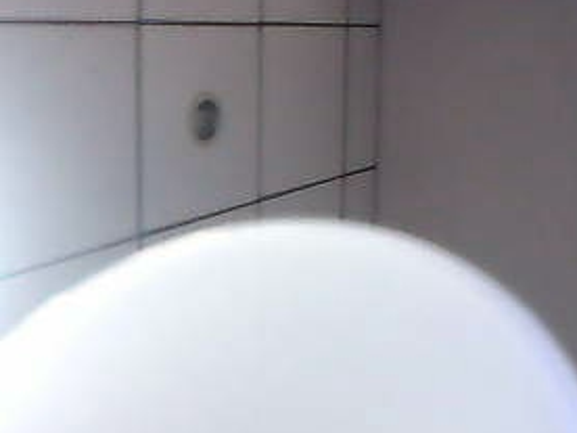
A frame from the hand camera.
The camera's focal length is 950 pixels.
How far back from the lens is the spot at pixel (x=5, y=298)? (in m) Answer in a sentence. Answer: The camera is separated from the spot at pixel (x=5, y=298) by 2.43 m.
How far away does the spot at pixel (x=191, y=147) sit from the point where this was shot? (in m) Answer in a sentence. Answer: The distance from the camera to the spot at pixel (x=191, y=147) comes out to 2.99 m.
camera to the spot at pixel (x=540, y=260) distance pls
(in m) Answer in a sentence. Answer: Seen from the camera, the spot at pixel (x=540, y=260) lies at a depth of 3.62 m.
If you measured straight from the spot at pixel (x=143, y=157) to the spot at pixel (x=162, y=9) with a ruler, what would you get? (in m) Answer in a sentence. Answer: The actual distance between the spot at pixel (x=143, y=157) and the spot at pixel (x=162, y=9) is close to 0.43 m.
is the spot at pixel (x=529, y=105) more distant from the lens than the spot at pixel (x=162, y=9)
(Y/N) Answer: Y
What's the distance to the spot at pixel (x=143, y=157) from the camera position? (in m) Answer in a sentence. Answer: Seen from the camera, the spot at pixel (x=143, y=157) lies at a depth of 2.80 m.
